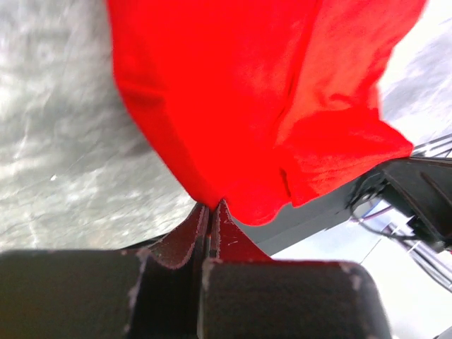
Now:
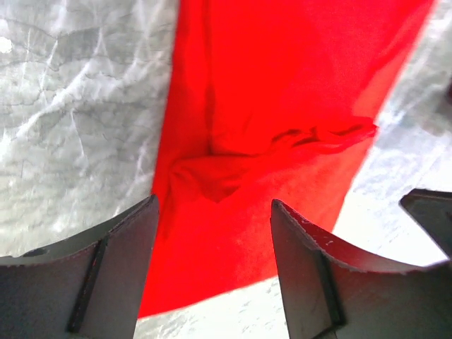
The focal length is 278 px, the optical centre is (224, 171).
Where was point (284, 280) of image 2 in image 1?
on the gripper
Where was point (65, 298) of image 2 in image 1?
on the gripper
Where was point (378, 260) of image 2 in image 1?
on the gripper
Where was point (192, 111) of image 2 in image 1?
out of view
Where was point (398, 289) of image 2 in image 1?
on the gripper
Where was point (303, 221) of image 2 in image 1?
on the gripper
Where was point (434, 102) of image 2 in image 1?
out of view
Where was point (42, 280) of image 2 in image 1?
on the gripper
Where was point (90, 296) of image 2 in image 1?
on the gripper
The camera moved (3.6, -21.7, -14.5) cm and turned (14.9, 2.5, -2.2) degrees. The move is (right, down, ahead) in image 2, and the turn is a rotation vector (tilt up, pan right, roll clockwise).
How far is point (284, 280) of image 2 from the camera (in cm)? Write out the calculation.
In image 1: it moves with the camera, so can't triangulate
Depth by eye ≈ 11.6 cm
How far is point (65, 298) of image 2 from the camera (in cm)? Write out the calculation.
In image 1: it moves with the camera, so can't triangulate
Depth by eye ≈ 6.4 cm
